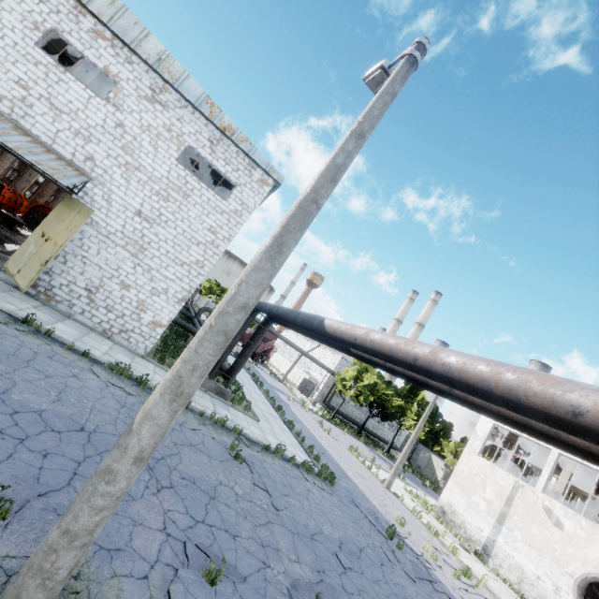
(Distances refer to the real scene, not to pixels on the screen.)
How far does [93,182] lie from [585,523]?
1158 inches

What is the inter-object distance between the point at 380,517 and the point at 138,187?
18931mm

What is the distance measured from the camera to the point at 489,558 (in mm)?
17781

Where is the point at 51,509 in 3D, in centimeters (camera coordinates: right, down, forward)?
(-365, 309, 440)

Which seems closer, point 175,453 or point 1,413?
point 1,413

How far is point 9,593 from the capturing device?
3.05 m

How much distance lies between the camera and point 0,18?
11.6 meters

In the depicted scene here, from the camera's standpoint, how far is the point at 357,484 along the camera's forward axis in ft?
55.2

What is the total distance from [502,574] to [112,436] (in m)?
22.4

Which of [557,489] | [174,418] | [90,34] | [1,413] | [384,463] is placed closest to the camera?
[174,418]

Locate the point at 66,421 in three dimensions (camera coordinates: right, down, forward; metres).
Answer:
(-5.07, 2.67, 6.54)

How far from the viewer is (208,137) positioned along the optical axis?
14703 millimetres

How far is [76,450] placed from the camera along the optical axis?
5918 millimetres

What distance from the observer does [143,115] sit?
1363cm

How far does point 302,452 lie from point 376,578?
25.0 feet

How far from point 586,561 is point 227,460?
19138mm

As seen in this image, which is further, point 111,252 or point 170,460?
point 111,252

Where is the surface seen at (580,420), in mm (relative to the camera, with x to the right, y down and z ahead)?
(2792, 1203, 2973)

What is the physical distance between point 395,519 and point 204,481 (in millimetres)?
11606

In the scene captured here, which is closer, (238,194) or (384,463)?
(238,194)

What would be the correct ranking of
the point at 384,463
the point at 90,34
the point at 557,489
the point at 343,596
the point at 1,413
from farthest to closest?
the point at 384,463
the point at 557,489
the point at 90,34
the point at 343,596
the point at 1,413

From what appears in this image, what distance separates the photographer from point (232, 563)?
5.73 metres

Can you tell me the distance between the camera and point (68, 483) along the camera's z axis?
5.11 metres
